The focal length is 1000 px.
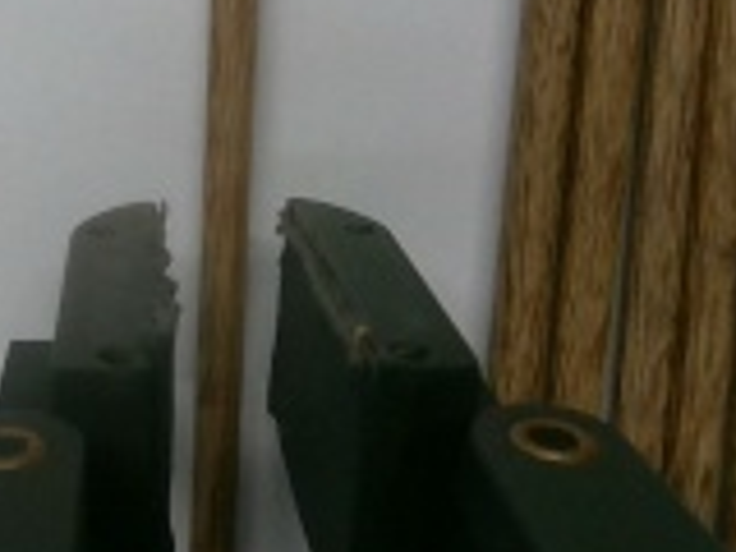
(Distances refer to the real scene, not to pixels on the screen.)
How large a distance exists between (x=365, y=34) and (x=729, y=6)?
0.038m

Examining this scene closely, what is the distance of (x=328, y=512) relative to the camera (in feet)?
0.269

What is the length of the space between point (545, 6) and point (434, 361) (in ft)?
0.179

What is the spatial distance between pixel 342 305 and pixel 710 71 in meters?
0.058

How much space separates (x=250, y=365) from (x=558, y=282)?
3.5cm

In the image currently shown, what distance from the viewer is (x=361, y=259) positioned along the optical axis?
0.285ft

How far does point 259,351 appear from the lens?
11.7 centimetres

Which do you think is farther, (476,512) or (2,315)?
(2,315)

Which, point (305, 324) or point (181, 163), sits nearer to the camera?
point (305, 324)

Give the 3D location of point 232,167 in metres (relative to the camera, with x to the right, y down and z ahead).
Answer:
(-0.016, -0.012, 0.115)

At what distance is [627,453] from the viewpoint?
2.94 inches

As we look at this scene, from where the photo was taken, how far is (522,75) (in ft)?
0.379

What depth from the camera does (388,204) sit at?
4.63 inches

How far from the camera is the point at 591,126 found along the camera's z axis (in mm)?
115

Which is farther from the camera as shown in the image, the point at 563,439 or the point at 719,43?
the point at 719,43

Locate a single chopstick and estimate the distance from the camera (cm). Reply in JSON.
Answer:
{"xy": [227, 6], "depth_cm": 11.4}

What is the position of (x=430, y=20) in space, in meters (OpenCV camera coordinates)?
(0.007, -0.030, 0.119)

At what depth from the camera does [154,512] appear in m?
0.076
